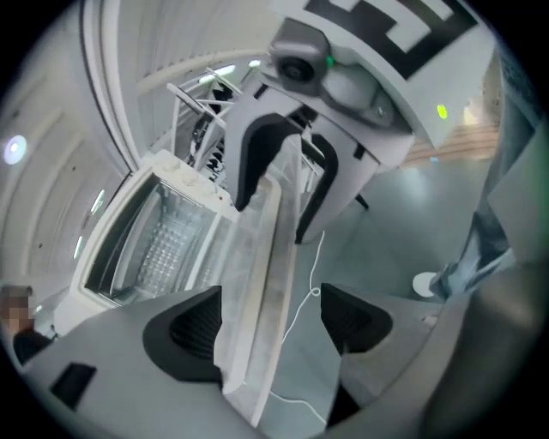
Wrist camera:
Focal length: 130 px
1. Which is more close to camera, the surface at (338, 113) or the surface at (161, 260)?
The surface at (338, 113).
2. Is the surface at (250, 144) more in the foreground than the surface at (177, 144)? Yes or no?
Yes.
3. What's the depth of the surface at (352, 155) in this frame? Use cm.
9.5 centimeters.
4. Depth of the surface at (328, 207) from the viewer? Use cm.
11.3 centimeters.
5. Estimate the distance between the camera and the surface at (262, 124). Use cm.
10.4 centimeters.
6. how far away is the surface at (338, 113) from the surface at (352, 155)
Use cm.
4.2 centimeters.
